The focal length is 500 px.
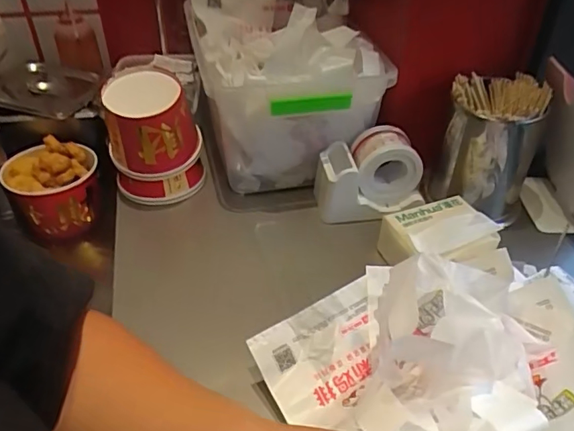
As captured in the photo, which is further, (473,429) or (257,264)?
(257,264)

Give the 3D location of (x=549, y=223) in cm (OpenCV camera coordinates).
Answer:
(36.8, 1.1, 68.6)

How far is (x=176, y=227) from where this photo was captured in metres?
0.719

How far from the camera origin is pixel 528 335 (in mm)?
468

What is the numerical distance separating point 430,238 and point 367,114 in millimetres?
210

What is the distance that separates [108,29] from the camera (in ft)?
3.439

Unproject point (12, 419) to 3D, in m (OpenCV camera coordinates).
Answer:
(-0.134, 0.100, 0.246)

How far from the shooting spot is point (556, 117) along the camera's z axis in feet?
2.178

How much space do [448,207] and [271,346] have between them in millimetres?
303

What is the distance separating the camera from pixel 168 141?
2.201 ft

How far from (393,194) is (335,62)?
0.199 m

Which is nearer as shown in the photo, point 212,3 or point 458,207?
point 458,207

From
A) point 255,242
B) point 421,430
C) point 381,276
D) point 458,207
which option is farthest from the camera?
point 255,242

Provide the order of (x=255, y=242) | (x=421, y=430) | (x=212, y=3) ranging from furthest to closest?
1. (x=212, y=3)
2. (x=255, y=242)
3. (x=421, y=430)

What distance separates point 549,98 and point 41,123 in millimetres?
728

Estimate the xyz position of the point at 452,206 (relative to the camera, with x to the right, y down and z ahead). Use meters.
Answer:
(0.213, -0.012, 0.635)

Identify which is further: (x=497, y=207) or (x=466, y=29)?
(x=466, y=29)

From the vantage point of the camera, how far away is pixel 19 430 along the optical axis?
0.247 m

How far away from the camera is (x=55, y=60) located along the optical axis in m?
0.881

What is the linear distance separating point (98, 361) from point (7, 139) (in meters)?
0.547

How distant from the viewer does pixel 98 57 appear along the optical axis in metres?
0.894

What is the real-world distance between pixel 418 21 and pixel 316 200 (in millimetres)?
355

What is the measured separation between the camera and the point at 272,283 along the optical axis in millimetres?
686
